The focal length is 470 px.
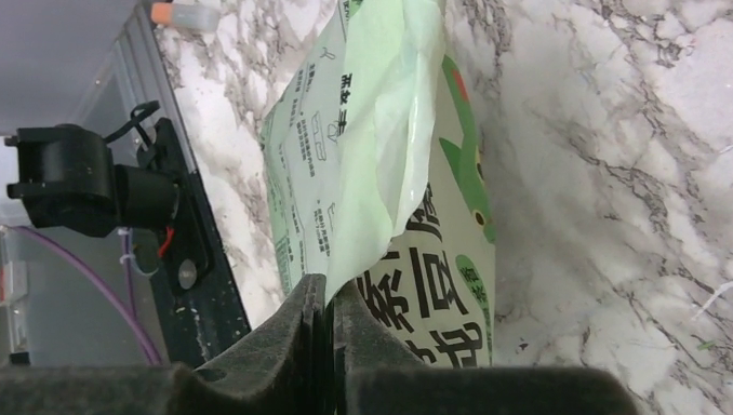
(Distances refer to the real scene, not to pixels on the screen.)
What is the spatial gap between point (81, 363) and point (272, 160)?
1.737 feet

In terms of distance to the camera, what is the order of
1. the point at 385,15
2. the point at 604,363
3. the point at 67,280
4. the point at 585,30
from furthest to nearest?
the point at 67,280 > the point at 585,30 > the point at 604,363 > the point at 385,15

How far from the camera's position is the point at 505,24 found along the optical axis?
0.298 m

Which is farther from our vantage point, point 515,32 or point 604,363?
point 515,32

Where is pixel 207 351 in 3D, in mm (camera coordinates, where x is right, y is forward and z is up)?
(-154, 440, -139)

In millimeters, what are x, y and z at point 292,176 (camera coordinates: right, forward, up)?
(-37, 236, 15)

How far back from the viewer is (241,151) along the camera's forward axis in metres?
0.444

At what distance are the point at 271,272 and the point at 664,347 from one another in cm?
28.3

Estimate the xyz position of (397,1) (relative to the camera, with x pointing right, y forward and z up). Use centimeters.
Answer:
(1.0, 15.8, 6.8)

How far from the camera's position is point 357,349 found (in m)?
0.086

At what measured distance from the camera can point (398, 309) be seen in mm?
154

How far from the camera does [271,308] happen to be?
1.296 ft

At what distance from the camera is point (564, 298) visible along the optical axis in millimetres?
258

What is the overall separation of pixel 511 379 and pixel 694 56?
10.48 inches

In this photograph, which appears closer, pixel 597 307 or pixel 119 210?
pixel 597 307

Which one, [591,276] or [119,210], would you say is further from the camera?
[119,210]

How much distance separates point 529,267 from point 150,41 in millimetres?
530

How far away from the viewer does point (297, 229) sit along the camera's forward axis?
0.766ft

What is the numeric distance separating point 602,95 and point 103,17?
2.012 feet

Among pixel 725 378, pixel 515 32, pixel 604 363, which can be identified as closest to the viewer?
pixel 725 378

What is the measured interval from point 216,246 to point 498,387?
0.447 m

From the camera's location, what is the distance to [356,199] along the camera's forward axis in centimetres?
13.1

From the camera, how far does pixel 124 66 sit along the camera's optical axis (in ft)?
2.007
